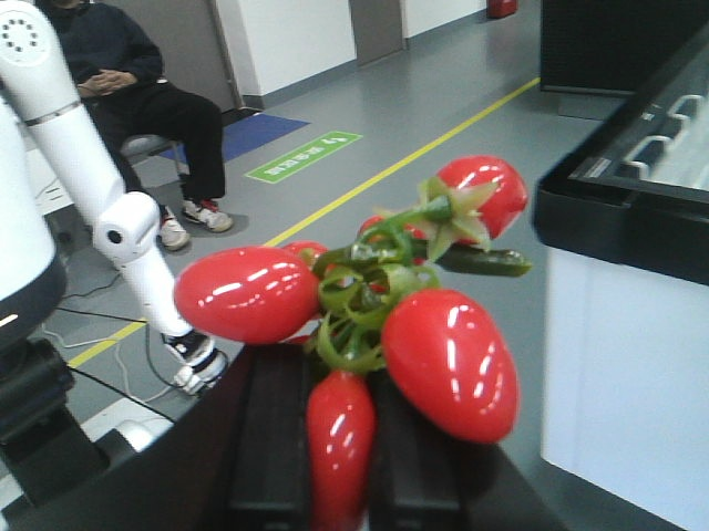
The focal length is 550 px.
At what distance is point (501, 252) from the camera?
0.403 feet

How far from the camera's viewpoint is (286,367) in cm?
10.5

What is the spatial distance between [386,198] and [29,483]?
207.8 cm

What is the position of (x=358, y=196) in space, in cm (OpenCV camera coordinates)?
(9.1, -24.0, 286.7)

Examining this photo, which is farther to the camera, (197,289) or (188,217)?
(188,217)

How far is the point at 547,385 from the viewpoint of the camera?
2.859 ft

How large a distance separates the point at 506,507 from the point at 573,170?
27.73 inches

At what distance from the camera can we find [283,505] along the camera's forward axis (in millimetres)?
78

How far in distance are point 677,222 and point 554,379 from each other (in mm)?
350

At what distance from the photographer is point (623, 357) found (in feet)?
2.447

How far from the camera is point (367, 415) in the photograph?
0.094 m

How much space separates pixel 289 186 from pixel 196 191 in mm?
575

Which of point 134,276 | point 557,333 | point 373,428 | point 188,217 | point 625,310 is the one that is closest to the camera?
point 373,428

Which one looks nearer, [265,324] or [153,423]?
[265,324]

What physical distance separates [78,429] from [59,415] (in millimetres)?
45

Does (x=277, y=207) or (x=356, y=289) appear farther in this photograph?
(x=277, y=207)

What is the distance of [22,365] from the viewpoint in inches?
32.74

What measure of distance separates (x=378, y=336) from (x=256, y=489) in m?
0.034

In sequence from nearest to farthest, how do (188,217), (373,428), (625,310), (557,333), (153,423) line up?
(373,428)
(625,310)
(557,333)
(153,423)
(188,217)

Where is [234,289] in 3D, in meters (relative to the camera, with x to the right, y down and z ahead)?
(-0.020, 0.009, 0.105)

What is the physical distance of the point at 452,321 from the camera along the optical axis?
89 millimetres

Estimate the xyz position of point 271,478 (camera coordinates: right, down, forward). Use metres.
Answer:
(-0.010, 0.035, 0.082)

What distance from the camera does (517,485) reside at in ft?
0.263
